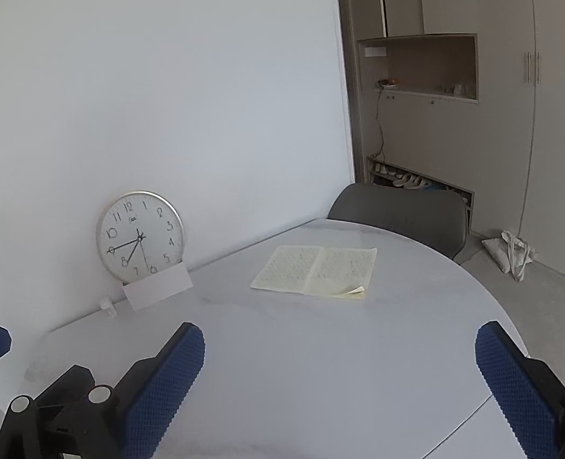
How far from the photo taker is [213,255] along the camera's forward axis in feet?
3.303

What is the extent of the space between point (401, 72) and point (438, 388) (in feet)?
8.602

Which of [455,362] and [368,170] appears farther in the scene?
[368,170]

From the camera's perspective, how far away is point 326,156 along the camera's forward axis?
1078 millimetres

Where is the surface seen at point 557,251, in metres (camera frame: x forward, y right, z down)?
(1.471, 1.633, 0.133)

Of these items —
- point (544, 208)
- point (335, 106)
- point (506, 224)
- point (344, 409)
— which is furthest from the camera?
point (506, 224)

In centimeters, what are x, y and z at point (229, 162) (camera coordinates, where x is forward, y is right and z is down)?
(92.1, -15.3, -18.9)

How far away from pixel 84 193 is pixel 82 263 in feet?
0.647

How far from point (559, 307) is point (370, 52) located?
97.02 inches

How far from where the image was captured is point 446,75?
2.032 m

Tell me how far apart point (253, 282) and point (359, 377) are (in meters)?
0.410

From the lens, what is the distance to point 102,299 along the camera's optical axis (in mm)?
872

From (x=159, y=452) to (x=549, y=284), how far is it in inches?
81.70

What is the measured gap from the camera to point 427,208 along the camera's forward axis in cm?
95.0

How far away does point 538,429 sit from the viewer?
0.176 feet

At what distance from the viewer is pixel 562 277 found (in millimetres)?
1470

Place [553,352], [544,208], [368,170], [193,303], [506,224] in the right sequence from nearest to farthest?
[193,303]
[553,352]
[544,208]
[506,224]
[368,170]

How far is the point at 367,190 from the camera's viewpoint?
43.61 inches

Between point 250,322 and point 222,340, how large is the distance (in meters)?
0.080

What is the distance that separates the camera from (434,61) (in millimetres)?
2071

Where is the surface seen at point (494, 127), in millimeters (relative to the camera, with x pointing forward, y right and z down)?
(1628, 1255, -636)

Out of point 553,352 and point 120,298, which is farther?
point 553,352

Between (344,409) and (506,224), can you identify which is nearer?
(344,409)
